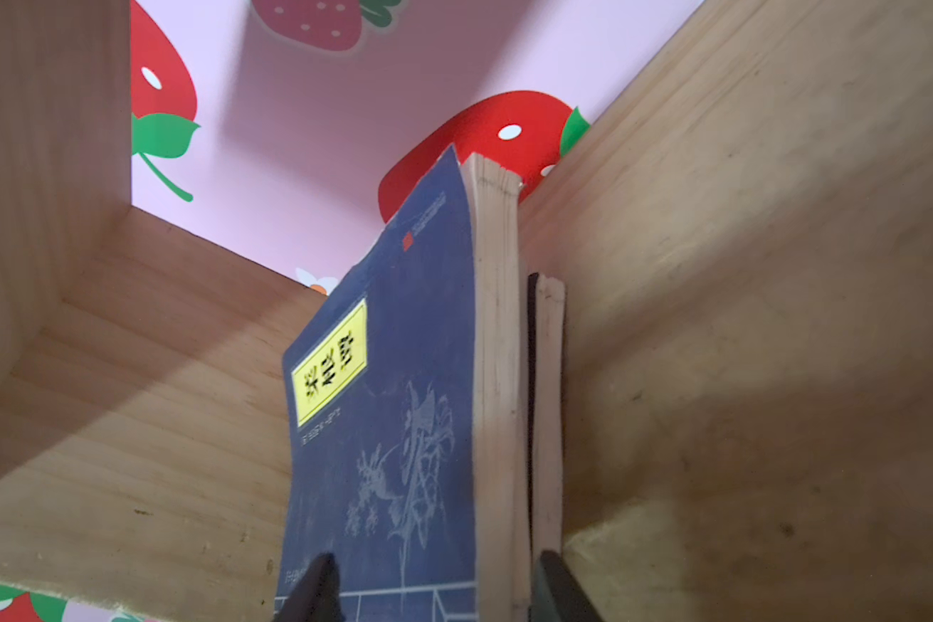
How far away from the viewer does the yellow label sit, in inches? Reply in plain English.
The z-distance from the camera to the yellow label is 8.1 inches.

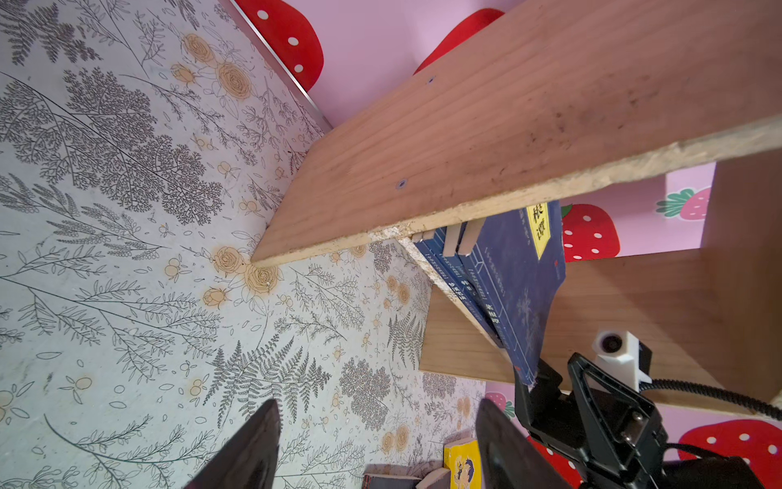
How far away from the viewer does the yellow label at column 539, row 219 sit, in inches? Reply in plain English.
The z-distance from the camera to the yellow label at column 539, row 219 is 10.7 inches.

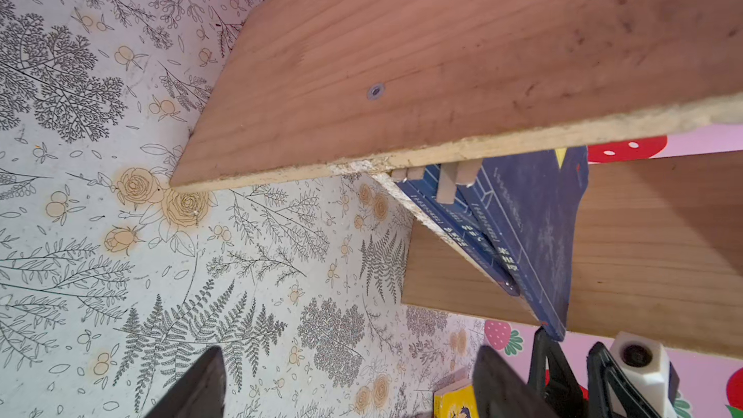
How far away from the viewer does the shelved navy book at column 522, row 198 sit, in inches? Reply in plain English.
The z-distance from the camera to the shelved navy book at column 522, row 198 is 8.4 inches.

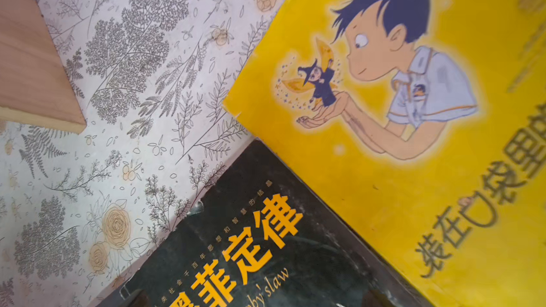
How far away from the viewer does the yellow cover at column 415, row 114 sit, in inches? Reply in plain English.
The z-distance from the camera to the yellow cover is 4.8 inches.

